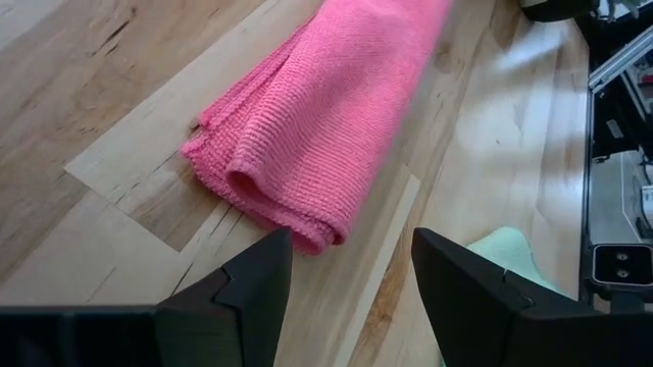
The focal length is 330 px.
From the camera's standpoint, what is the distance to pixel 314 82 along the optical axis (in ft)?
0.469

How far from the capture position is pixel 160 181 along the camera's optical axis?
0.117 m

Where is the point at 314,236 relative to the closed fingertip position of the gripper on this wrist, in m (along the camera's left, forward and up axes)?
(0.016, 0.022, -0.001)

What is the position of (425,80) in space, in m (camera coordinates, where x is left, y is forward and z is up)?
(-0.068, 0.231, 0.075)

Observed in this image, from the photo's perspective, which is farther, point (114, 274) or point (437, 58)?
point (437, 58)

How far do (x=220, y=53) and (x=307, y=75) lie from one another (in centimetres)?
3.8

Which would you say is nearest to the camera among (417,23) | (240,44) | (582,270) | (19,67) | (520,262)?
(19,67)

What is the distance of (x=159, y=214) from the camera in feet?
0.375

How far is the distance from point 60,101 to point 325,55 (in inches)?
3.97

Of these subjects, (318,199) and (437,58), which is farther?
(437,58)

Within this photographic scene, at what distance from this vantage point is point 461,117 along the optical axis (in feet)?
0.817

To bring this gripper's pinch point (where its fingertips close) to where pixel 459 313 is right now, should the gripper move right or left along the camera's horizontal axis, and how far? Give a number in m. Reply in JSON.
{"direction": "right", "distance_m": 0.020}

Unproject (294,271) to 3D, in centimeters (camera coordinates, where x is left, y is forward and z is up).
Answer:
(1.5, 14.0, -3.6)

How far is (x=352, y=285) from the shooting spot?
15.7cm

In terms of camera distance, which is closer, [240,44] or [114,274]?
[114,274]

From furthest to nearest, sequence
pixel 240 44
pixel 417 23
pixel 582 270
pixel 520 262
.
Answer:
1. pixel 582 270
2. pixel 520 262
3. pixel 417 23
4. pixel 240 44

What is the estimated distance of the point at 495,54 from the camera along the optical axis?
0.310 m

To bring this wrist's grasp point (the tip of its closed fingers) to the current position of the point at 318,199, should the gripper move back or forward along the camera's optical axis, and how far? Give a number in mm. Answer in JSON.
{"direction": "forward", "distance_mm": 24}

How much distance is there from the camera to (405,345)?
0.554 feet

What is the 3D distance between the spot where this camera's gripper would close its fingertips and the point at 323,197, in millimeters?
32

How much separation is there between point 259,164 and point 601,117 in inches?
28.98

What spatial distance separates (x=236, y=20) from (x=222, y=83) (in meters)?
0.033

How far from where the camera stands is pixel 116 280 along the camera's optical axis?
10.3cm

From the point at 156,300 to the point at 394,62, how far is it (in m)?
0.157

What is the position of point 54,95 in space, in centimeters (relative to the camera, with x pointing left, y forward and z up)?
(8.7, 10.3, 2.9)

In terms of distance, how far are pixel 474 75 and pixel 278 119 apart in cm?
21.6

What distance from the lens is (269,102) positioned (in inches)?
5.02
